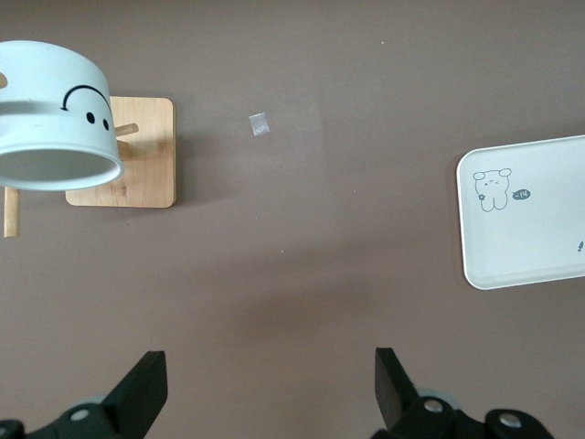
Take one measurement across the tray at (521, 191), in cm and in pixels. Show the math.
Real size ≈ 22.0 cm
Edge pixels: (519, 143), (530, 283)
Apparent size = √((530 - 519)² + (283 - 143)²) = 140 px
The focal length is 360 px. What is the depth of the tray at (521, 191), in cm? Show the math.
Depth = focal length × real size / apparent size = 360 × 22.0 / 140 = 56.6 cm
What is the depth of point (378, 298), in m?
0.560
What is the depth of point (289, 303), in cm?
55.8
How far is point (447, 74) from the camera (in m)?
0.524
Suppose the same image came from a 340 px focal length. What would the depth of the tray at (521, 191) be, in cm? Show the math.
Depth = focal length × real size / apparent size = 340 × 22.0 / 140 = 53.4 cm
